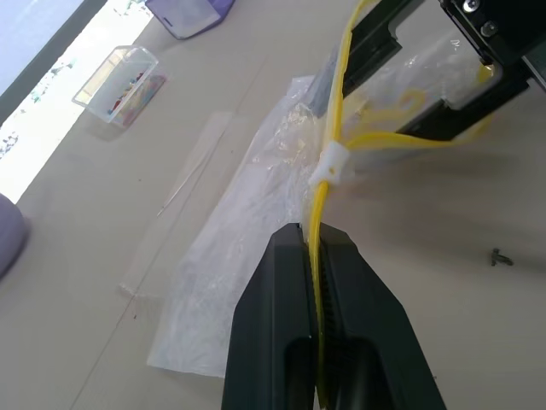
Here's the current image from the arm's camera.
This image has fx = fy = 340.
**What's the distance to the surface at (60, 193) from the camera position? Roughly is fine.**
~424 mm

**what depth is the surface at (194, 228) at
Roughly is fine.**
~245 mm

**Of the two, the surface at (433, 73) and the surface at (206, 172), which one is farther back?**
the surface at (206, 172)

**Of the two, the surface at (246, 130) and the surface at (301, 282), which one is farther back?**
the surface at (246, 130)

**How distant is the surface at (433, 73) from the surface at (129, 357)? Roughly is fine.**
~257 mm

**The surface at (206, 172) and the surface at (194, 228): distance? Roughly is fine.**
~51 mm

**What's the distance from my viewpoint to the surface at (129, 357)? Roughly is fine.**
~220 mm

